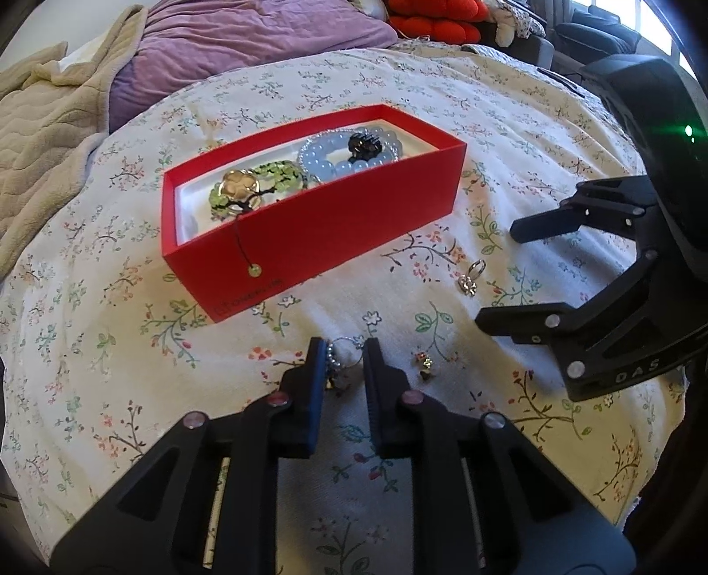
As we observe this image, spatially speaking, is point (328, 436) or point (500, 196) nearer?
point (328, 436)

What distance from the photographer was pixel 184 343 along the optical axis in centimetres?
13.0

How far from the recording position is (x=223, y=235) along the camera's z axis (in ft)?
0.343

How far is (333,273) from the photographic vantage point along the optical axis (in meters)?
0.157

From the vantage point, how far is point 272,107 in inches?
11.46

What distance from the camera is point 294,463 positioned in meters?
0.100

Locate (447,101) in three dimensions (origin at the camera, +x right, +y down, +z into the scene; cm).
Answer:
(14.1, -27.2, 31.8)

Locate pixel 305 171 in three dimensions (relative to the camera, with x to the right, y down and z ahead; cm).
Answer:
(-2.9, -7.0, 15.3)

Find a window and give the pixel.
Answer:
(652, 19)

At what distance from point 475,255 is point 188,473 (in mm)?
181

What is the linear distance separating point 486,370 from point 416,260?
7.6 centimetres

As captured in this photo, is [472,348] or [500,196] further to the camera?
[500,196]

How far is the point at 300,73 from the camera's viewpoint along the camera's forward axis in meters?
0.327

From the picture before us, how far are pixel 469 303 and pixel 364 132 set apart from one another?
0.142m

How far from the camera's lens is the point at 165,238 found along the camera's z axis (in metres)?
0.103

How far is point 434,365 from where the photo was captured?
0.422ft

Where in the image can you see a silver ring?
(343,351)

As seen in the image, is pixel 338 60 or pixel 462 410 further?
pixel 338 60

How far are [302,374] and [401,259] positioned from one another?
98 millimetres
